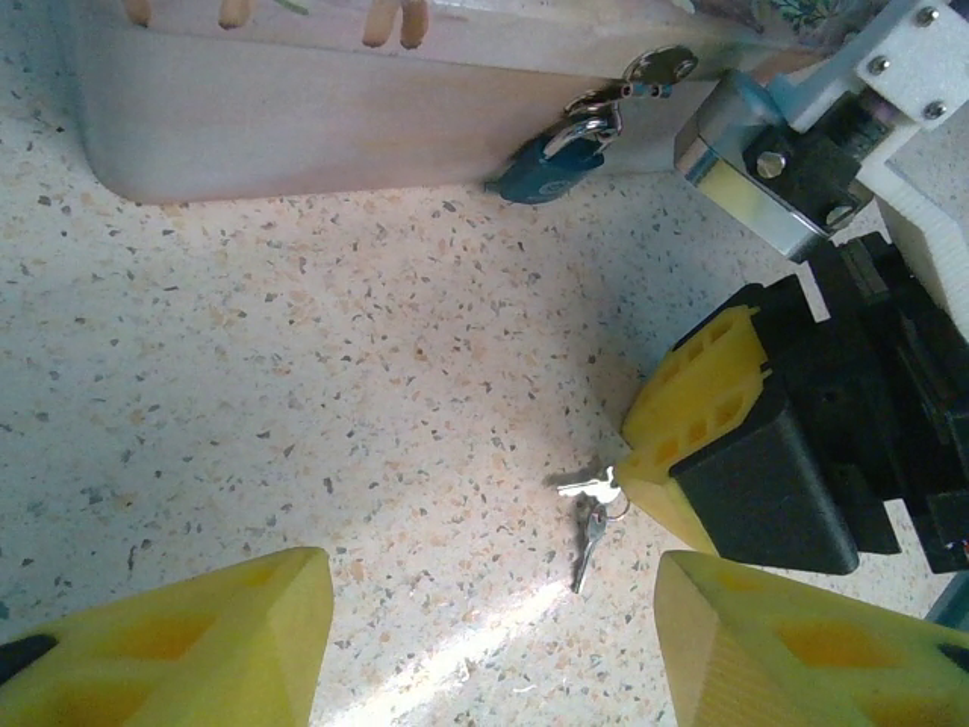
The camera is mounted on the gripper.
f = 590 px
How far across, left or right, is the small bluish-grey padlock from the jaws? Tell me briefly.
Looks like 1.7 cm to the right.
teleop check: sideways distance from claw to the key at [597, 521]? Tell me briefly.
3.6 cm to the right, more or less.
Would a 20 cm advance of the TCP along its approach vector fall short of the small bluish-grey padlock?
No.
